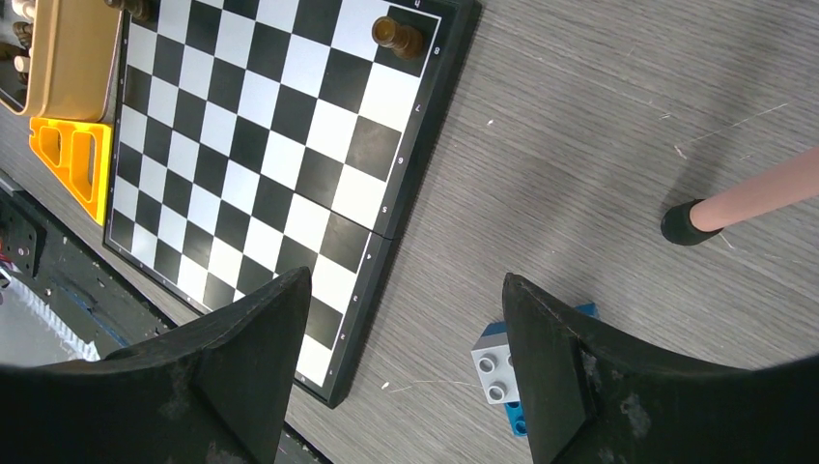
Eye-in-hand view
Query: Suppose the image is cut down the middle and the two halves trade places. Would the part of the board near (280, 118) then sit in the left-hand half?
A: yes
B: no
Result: B
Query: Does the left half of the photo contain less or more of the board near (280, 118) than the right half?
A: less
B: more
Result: B
